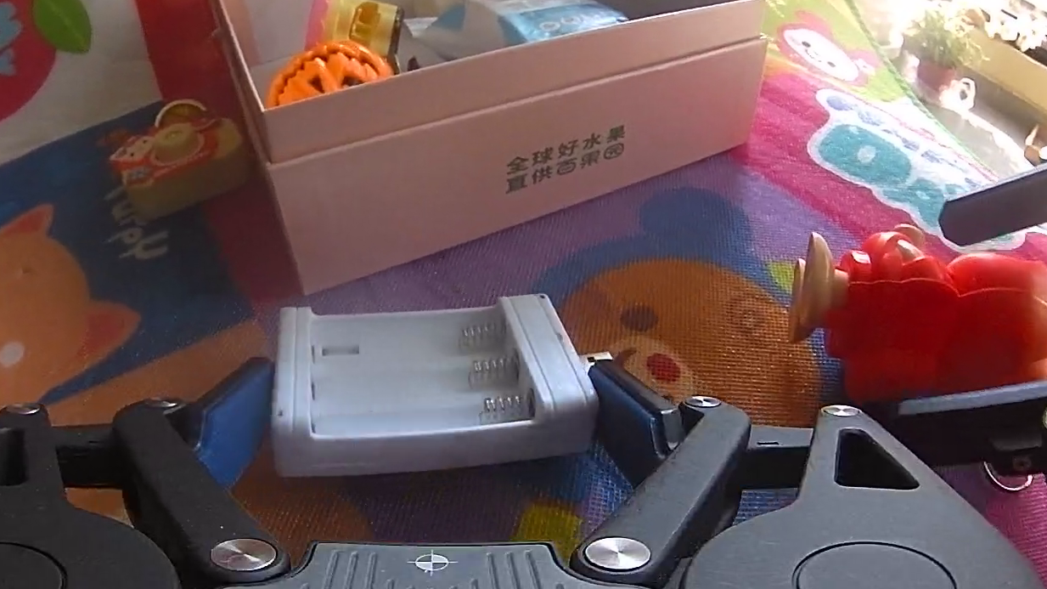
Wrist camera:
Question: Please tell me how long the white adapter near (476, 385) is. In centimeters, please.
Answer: around 7.1cm

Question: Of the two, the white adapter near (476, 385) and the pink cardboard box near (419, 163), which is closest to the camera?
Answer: the white adapter

